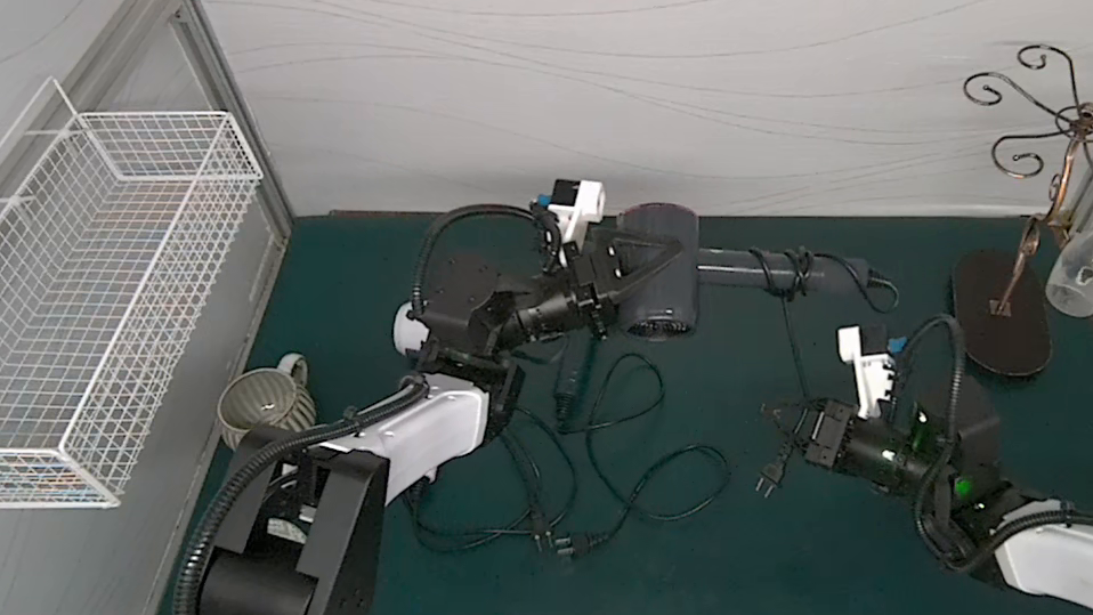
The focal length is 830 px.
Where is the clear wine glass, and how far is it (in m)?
(1087, 267), 0.870 m
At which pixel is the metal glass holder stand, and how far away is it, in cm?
(1076, 128), 89.8 cm
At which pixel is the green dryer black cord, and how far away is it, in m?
(727, 463), 0.969 m
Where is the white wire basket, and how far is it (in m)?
(30, 351), 0.697 m
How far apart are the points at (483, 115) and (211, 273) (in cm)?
49.8
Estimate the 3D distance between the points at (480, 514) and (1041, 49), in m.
0.83
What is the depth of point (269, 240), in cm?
124.7
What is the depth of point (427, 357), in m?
0.73
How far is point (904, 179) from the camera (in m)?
1.20
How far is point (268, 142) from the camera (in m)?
1.16
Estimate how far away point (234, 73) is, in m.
1.07
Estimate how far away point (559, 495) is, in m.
0.96
